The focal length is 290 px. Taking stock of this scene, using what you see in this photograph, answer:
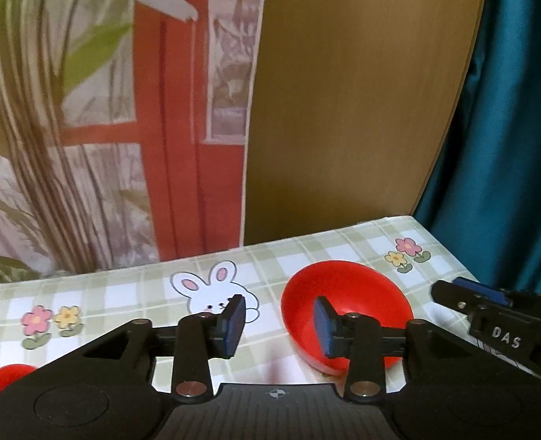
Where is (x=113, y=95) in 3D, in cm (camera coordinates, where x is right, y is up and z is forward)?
(-13.9, 11.0, 21.7)

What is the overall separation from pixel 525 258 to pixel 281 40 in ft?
1.572

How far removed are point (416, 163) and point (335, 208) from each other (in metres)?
0.149

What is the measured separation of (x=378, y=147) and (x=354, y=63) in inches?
5.12

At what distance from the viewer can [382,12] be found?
0.265 meters

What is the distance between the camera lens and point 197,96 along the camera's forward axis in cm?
25.1

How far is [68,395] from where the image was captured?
0.046 metres

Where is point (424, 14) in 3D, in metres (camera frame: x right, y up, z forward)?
(0.191, 0.262, 0.266)

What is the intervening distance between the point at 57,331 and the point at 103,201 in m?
0.148

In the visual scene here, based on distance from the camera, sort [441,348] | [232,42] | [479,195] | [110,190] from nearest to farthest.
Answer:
[441,348] → [232,42] → [110,190] → [479,195]

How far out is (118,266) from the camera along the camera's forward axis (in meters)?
0.347

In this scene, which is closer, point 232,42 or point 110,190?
point 232,42

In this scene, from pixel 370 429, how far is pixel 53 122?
300mm

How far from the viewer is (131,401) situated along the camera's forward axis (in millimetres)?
50

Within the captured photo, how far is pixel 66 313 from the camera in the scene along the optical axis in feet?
0.802

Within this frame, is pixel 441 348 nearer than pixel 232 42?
Yes

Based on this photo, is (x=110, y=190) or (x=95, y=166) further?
(x=110, y=190)

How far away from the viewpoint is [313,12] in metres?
0.250

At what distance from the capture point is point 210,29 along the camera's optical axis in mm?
214

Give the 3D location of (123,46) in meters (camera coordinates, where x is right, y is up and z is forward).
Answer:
(-0.123, 0.146, 0.192)

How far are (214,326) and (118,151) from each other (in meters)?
0.225

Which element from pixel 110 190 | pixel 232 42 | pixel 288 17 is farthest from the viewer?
pixel 110 190

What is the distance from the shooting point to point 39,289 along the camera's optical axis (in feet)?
0.857
